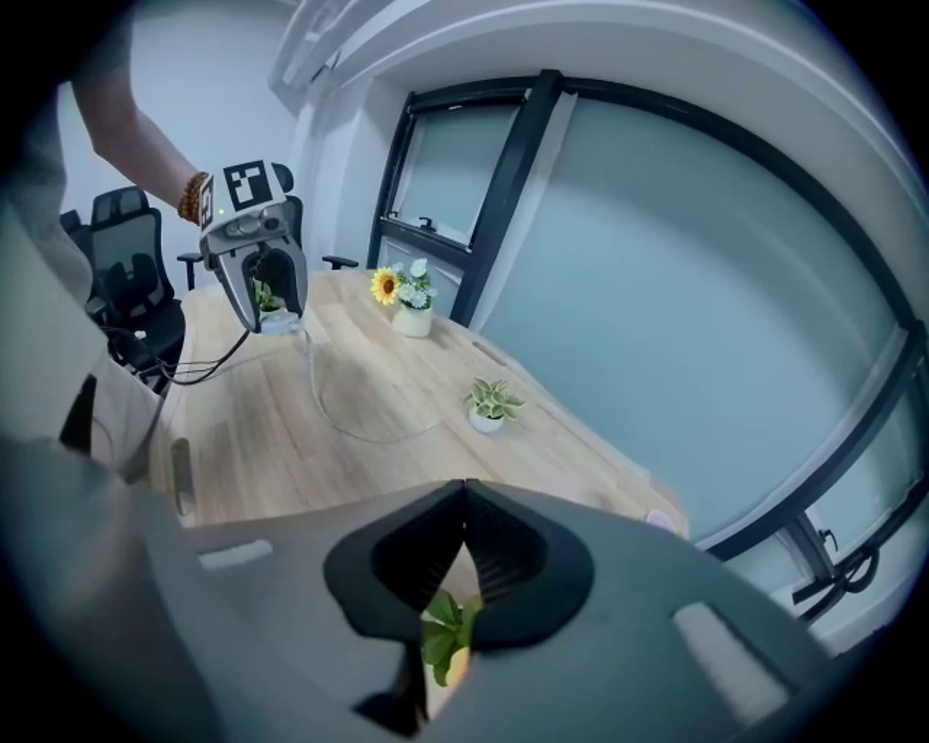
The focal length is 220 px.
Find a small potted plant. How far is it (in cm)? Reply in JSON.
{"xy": [491, 404], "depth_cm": 33.6}
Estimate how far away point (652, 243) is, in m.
0.512
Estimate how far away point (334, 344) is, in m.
0.437
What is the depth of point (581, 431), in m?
0.467
